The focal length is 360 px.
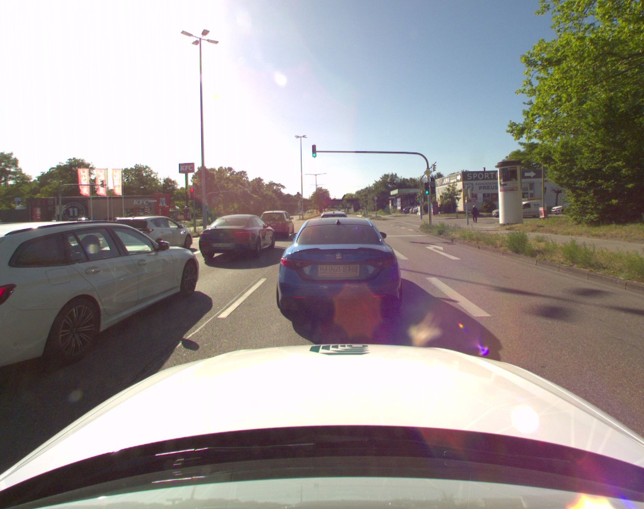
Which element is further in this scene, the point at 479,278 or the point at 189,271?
the point at 479,278

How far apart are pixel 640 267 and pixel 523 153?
271 ft

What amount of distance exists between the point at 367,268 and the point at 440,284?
307 cm

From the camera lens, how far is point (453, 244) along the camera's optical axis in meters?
15.4

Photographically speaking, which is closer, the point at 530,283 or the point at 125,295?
the point at 125,295

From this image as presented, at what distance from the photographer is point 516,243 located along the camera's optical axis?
424 inches

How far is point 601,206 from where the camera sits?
541 inches

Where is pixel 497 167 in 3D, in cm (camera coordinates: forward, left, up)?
(2232, -1151, 562)

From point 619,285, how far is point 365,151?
18985mm

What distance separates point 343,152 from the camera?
24034mm

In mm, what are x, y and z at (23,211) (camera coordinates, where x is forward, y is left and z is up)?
(63443, 51715, 7663)

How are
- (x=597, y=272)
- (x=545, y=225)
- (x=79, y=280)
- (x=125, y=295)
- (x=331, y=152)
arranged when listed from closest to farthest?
(x=79, y=280) → (x=125, y=295) → (x=597, y=272) → (x=545, y=225) → (x=331, y=152)

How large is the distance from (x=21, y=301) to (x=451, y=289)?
621 cm

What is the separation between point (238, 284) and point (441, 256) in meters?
6.79

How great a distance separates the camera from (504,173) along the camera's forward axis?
847 inches

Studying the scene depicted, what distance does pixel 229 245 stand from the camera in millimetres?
11068

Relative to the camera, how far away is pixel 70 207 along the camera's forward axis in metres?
67.6

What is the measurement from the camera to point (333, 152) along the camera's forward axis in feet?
79.1

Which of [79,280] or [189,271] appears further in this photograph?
[189,271]

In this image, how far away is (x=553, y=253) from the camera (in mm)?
9399

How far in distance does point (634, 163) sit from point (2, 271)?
55.9ft

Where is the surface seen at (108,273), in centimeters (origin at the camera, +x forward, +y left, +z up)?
(443, 255, -20)

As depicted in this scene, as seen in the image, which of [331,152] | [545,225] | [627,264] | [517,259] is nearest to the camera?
[627,264]
